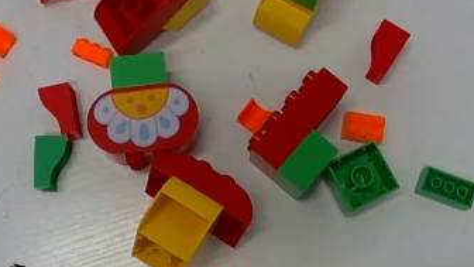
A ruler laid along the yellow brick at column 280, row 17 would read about 3.2 centimetres.
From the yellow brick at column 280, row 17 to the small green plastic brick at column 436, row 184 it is 13.7 centimetres.
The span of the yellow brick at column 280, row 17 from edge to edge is 2.2 centimetres.
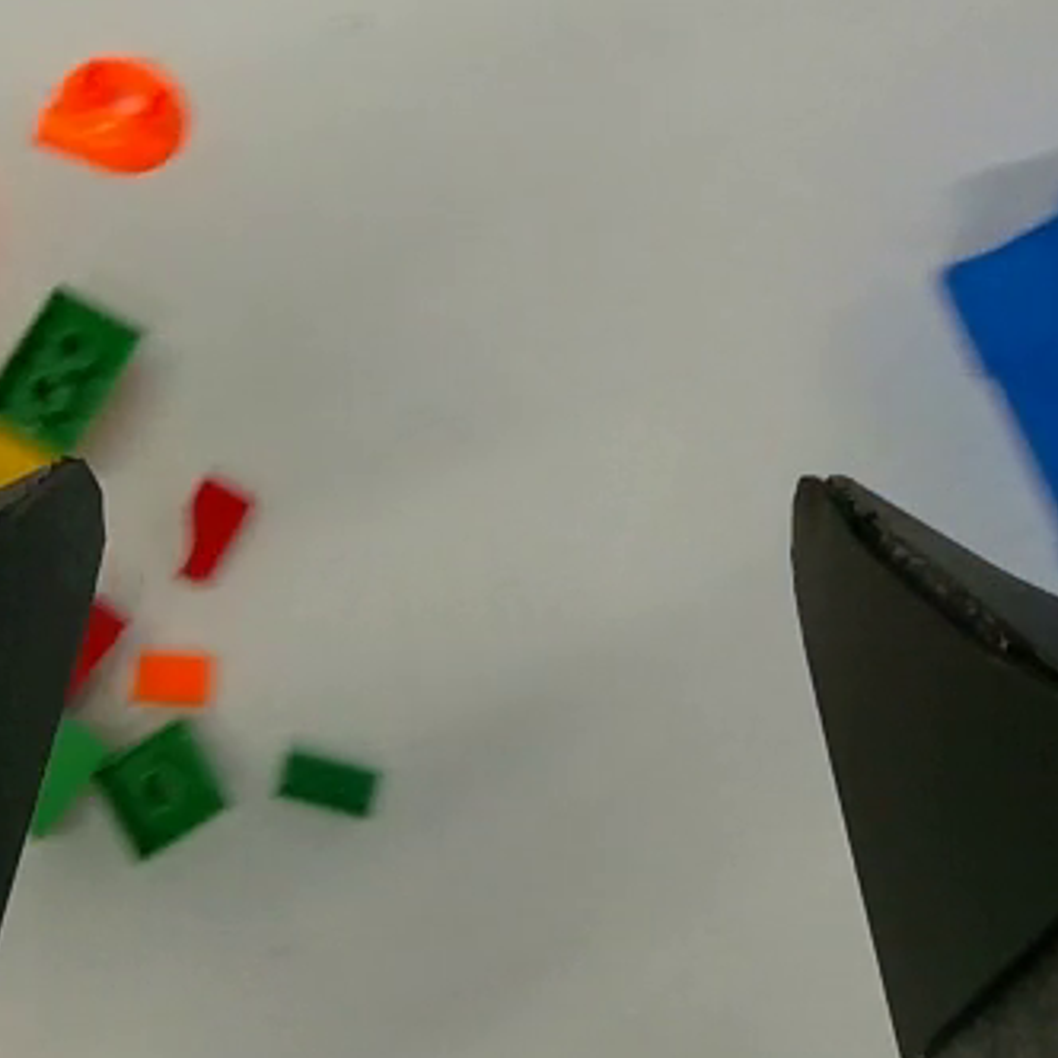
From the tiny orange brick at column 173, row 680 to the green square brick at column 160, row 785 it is 3.3 centimetres.
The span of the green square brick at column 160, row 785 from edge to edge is 3.2 centimetres.
